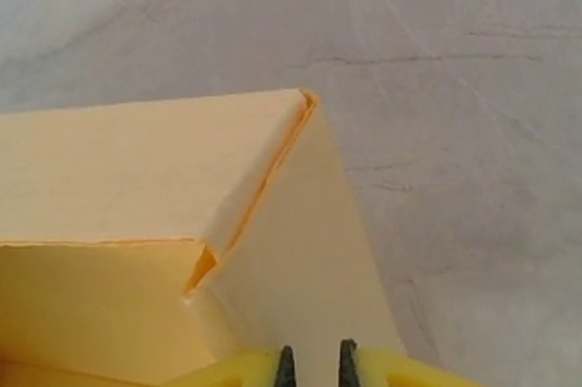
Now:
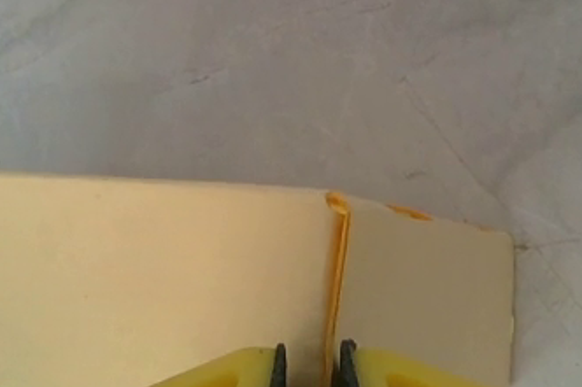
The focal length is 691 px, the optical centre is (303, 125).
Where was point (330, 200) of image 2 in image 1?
moved
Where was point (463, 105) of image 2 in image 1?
[471, 336]
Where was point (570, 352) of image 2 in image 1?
out of view
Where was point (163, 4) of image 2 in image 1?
[156, 95]
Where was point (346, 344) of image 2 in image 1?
on the gripper
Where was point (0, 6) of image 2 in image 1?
out of view
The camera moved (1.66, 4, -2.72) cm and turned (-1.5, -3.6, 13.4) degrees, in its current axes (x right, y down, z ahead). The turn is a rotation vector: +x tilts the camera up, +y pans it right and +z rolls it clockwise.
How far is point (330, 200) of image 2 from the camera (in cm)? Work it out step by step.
Match in image 1: it moved, so can't triangulate
Estimated depth ≈ 9.7 cm
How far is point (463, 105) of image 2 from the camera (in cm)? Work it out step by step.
Match in image 1: (471, 336)
Lens distortion: small
With the camera's turn undone = (471, 336) rotated by (1.5, 3.6, -13.4) degrees = (559, 270)
Shift in y = 270 − 105 = 165 px
Pixels from centre = 270 − 125 = 145 px
Depth = (focal length × move down − pixels from centre × move ahead) ÷ shift = (691 × 4 − 145 × (-2.72)) ÷ 165 = (2764 − (-394.4)) ÷ 165 = 3158.4 ÷ 165 = 19.1 cm
